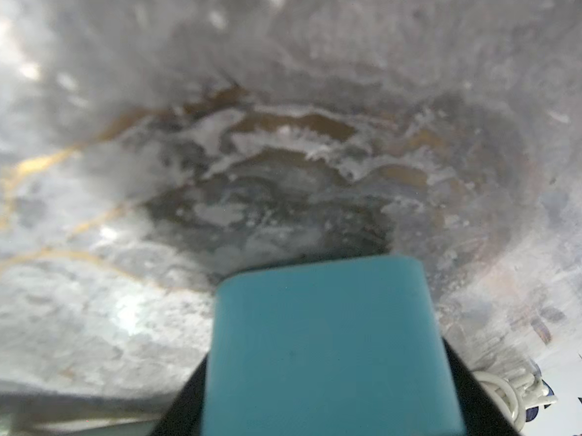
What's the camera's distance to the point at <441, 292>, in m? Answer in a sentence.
The point at <441, 292> sits 0.11 metres from the camera.

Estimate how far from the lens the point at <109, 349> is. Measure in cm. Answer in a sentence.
From where the picture was taken, the point at <109, 349> is about 9 centimetres away.

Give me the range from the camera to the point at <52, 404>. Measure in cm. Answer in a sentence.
Measured from the camera, the point at <52, 404> is 11 centimetres away.

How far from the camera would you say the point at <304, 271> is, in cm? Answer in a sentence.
The distance between the lens and the point at <304, 271> is 7 centimetres.

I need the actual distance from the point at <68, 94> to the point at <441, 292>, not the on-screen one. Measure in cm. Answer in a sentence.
Measured point to point, the point at <68, 94> and the point at <441, 292> are 11 centimetres apart.

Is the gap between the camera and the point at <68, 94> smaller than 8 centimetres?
Yes.

